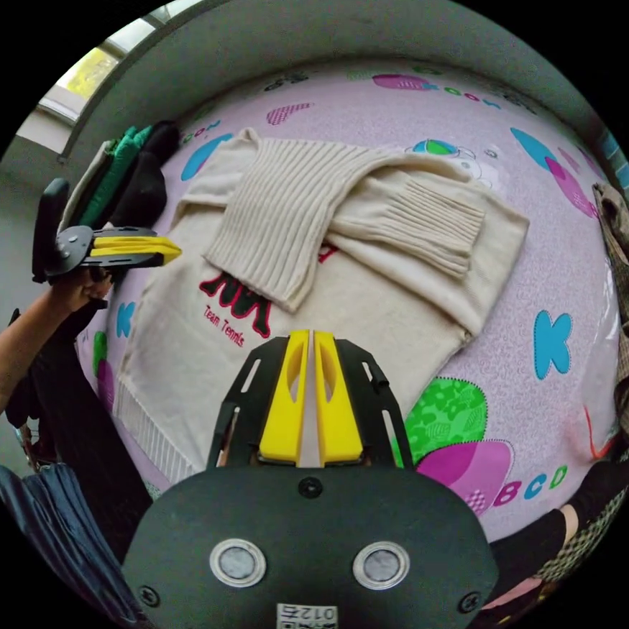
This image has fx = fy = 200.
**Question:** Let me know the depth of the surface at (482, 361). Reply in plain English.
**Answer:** It's 0.137 meters away.

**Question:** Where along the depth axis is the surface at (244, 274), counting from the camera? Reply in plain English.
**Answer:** Estimated at 0.187 meters.

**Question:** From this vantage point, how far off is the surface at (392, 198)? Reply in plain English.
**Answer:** About 0.161 meters.

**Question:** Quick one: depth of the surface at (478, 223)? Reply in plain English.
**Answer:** Depth: 0.134 meters.

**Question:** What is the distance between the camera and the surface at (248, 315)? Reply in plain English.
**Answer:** I'd say 0.192 meters.

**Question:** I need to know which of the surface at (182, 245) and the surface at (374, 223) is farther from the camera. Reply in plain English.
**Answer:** The surface at (182, 245) is further.

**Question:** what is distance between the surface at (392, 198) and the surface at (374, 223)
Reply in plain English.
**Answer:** It's about 0.033 meters.

